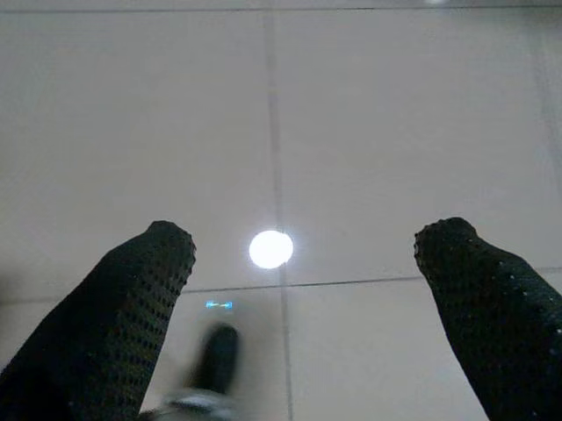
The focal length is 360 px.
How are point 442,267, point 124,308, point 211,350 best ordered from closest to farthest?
1. point 124,308
2. point 442,267
3. point 211,350

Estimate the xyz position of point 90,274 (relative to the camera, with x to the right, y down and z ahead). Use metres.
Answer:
(-0.040, 0.015, 0.076)

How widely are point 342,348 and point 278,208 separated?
27.0cm

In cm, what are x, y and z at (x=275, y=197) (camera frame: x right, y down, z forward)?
(-0.8, -1.5, 66.8)

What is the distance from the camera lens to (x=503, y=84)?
2.666ft

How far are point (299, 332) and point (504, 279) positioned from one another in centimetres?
58.5

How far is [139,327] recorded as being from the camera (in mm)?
69

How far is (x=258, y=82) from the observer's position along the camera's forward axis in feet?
2.38

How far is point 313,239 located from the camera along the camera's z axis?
0.65 metres

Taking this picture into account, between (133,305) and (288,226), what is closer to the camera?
(133,305)

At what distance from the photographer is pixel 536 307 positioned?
61 mm

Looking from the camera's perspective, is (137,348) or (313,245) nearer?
(137,348)

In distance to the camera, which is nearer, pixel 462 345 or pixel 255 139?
pixel 462 345

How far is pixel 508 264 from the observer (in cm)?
7.0

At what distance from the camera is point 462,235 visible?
8.5cm

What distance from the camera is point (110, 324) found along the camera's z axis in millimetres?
60

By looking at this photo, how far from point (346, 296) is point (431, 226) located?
563 millimetres

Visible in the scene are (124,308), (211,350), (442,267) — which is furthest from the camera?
(211,350)

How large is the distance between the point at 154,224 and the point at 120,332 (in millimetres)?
41

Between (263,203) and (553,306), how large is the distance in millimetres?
609

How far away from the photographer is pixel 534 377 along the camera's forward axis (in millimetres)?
60

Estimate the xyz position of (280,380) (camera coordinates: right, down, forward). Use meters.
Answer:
(0.002, 0.293, 0.596)

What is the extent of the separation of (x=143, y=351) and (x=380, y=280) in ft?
2.00
